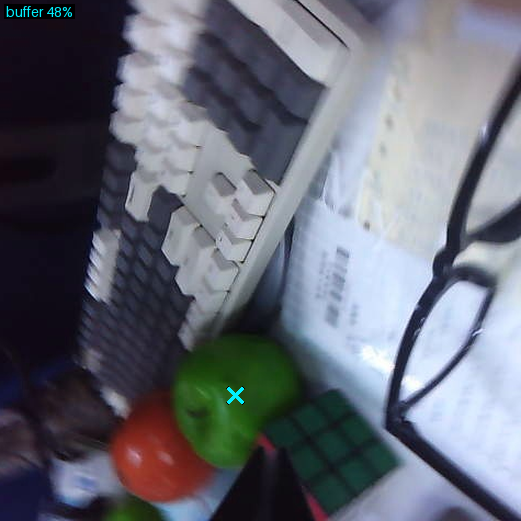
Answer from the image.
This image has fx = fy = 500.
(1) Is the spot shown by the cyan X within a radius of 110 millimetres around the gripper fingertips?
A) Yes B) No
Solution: B
